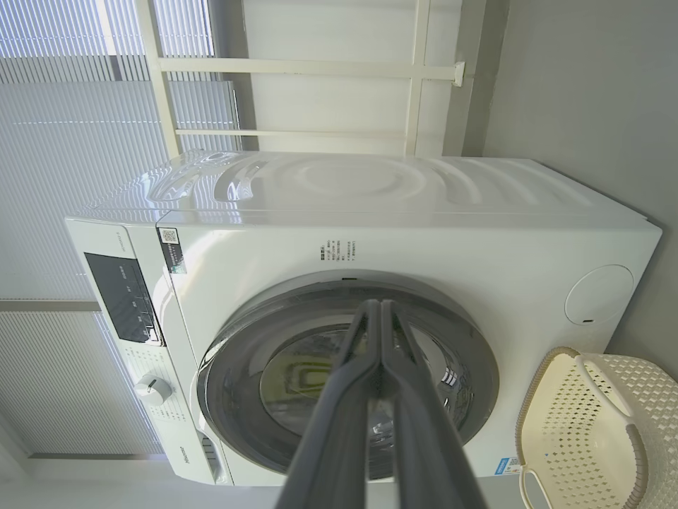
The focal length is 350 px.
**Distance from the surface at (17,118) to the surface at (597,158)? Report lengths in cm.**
That's roughly 167.4 cm.

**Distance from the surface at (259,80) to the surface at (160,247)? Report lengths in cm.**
That's roughly 79.1 cm.

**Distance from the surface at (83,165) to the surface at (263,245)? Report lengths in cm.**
That's roughly 118.2 cm.

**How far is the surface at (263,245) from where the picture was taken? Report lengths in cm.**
43.9 cm from the camera.

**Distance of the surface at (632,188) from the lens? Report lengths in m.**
Approximately 0.486 m.

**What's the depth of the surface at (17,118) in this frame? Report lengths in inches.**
It's about 46.8 in away.

